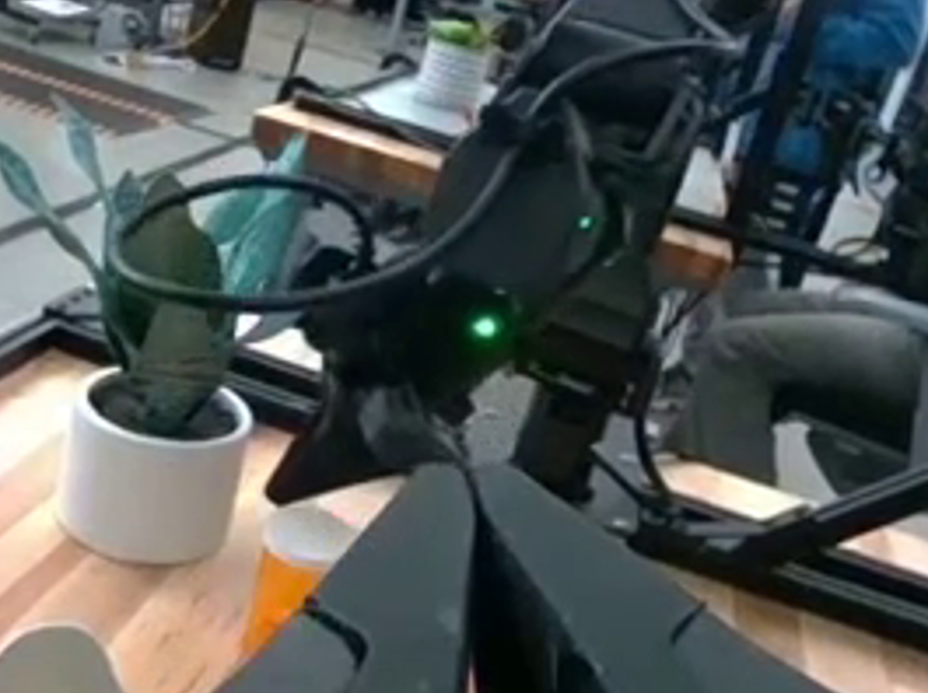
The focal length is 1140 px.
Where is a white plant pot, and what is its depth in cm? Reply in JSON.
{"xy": [145, 505], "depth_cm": 60.4}
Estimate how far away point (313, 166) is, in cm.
192.8
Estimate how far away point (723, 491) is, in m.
0.845
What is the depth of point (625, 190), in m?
0.522
